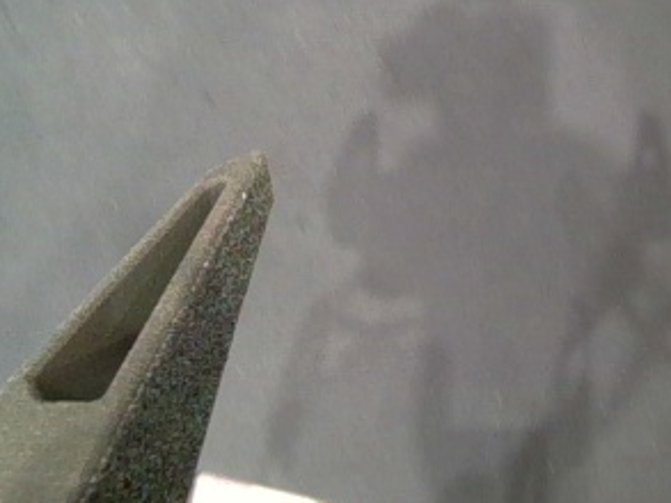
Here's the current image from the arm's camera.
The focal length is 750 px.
What's the distance to the surface at (603,467) from the camera position? Tell me briefly.
Approximately 0.308 m.
distance from camera to the surface at (662,408)? Tell me briefly.
0.296 m, roughly.
Can you tell how far the surface at (72,5) is from the camera? Tell me briefly.
0.285 m, roughly.
Need depth of the surface at (530,195) from the camera. Tell me briefly.
Looks like 0.278 m.
Along the viewing direction, how far away is the surface at (422,419)? Tell me briefly.
Estimated at 0.315 m.
I need to know: is the surface at (383,172) over 0.7 m from the camera? (Y/N)
N
What's the distance to the surface at (266,26) from the camera position? Tell me briefly.
Roughly 0.275 m from the viewpoint.
